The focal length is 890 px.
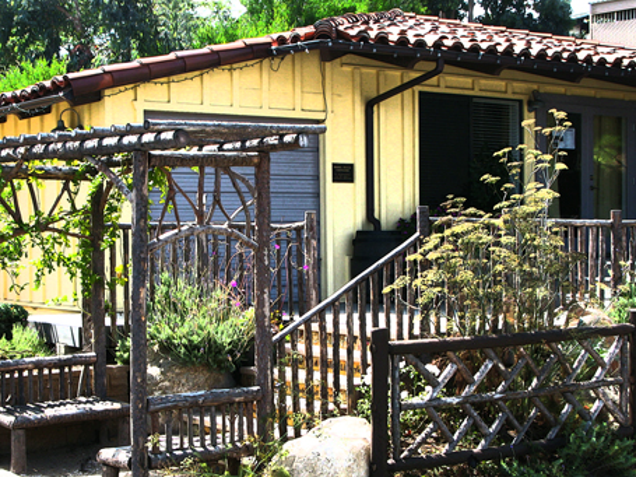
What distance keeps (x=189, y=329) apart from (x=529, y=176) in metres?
6.30

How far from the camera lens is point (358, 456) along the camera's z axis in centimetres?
519

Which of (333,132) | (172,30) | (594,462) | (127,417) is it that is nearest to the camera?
(594,462)

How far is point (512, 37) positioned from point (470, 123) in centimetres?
127

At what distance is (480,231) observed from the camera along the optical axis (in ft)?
20.5

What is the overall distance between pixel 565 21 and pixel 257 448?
91.5 ft

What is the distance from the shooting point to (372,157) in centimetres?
1067

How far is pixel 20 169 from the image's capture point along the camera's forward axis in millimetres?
6675

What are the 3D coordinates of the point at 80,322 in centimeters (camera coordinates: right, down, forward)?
(-230, 81, 859)

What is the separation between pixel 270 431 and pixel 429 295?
4.64 ft

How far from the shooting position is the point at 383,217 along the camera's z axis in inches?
426

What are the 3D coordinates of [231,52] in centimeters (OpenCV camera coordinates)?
(-91, -196, 939)

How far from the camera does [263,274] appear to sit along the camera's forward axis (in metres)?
5.72

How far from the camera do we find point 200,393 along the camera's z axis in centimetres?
551

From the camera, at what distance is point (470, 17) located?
30687mm

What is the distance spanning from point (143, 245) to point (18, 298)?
5.44 m

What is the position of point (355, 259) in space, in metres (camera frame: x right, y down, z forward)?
(0.44, 0.25, 10.41)

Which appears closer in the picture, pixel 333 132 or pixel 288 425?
pixel 288 425

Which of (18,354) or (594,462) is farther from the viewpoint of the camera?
(18,354)

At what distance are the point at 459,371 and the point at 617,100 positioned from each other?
25.1 feet

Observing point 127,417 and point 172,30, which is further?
point 172,30

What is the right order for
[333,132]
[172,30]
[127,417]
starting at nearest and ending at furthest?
1. [127,417]
2. [333,132]
3. [172,30]

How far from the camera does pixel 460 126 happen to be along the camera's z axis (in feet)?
38.2
